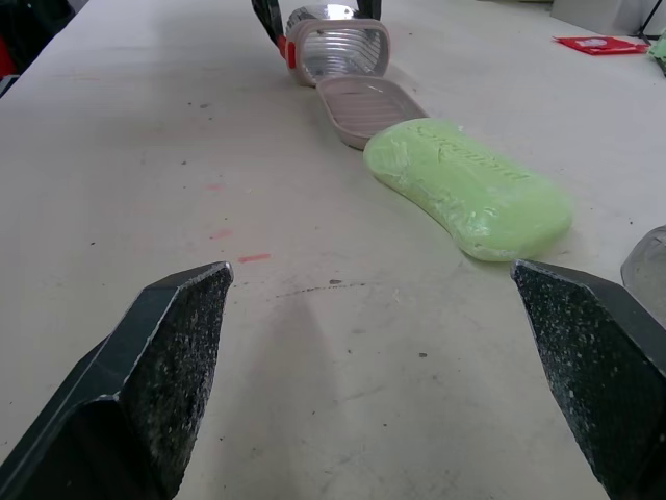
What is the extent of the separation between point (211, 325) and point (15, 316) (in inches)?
3.04

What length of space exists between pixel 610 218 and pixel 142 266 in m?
0.19

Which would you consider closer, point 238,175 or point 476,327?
point 476,327

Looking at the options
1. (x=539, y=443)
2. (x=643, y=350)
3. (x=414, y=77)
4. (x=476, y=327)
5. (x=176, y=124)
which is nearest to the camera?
(x=643, y=350)

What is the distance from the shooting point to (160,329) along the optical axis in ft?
0.21

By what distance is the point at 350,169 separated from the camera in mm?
202

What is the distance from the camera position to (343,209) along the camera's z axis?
17.4 cm

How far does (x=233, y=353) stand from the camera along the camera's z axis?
11.5 cm

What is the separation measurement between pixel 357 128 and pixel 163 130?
0.357 ft

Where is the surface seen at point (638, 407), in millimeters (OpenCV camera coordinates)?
(46, 24, 61)

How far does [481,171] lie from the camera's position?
0.16 m

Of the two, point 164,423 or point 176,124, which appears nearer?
point 164,423

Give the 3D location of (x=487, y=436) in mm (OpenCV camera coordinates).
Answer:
(38, 46, 99)

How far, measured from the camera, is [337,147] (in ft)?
0.72

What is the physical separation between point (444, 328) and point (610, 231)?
0.327 feet

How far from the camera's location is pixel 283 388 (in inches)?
4.22

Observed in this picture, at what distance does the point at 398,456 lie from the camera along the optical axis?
0.10 meters

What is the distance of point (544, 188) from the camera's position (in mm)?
156

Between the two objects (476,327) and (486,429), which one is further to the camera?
(476,327)

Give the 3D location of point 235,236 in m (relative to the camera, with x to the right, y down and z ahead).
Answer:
(-0.038, -0.005, 0.156)

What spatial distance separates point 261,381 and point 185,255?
2.39 inches

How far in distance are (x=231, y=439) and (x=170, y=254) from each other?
0.07 metres

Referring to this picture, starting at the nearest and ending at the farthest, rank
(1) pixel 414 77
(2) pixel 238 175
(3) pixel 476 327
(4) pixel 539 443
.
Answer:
(4) pixel 539 443 → (3) pixel 476 327 → (2) pixel 238 175 → (1) pixel 414 77
